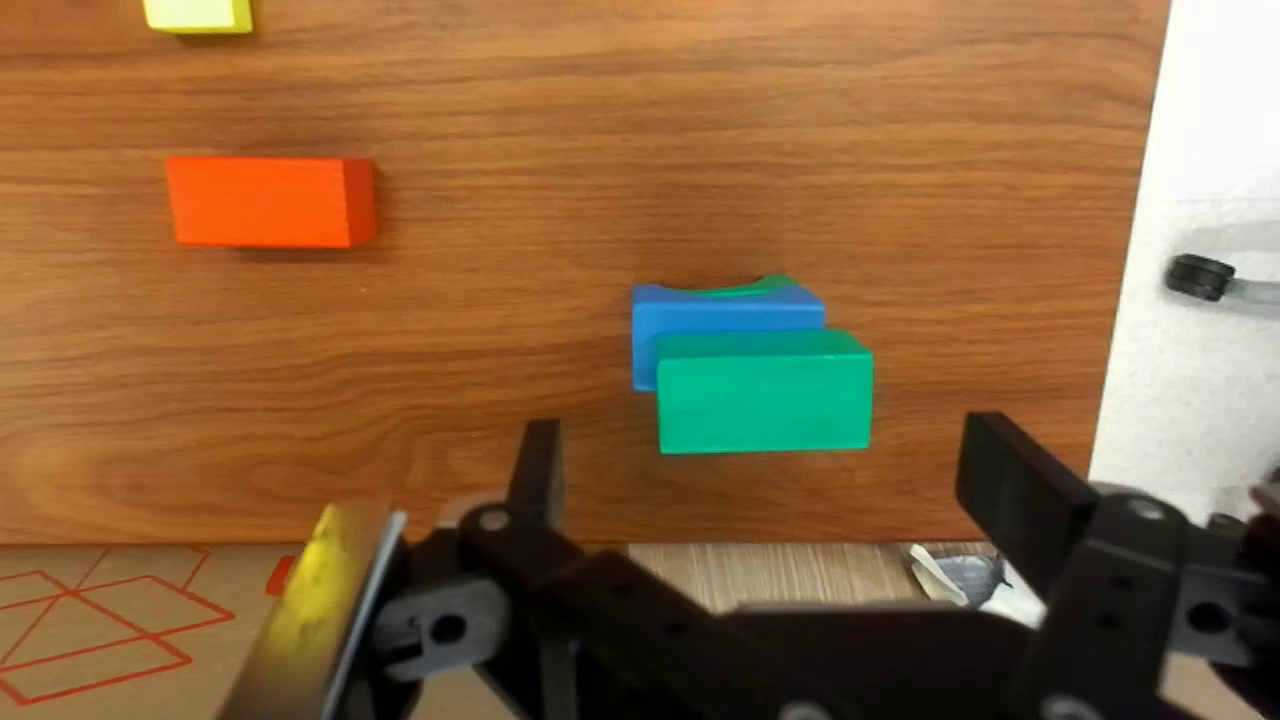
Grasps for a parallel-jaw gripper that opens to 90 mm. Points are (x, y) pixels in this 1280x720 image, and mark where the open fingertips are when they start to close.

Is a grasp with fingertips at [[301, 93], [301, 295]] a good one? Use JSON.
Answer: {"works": true}

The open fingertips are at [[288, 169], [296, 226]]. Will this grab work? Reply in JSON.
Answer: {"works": false, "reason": "too_narrow"}

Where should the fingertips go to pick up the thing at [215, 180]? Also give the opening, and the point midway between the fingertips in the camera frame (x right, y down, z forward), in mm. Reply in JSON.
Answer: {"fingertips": [[283, 124], [301, 268]], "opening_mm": 52, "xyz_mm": [-130, -61, 273]}

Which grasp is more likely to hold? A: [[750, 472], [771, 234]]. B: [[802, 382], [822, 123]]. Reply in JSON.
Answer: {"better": "A", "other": "finger_hits_object"}

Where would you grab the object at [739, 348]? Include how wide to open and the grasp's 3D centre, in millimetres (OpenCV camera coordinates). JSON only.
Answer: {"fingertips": [[637, 426], [859, 291]], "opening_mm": 84, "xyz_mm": [33, -1, 237]}

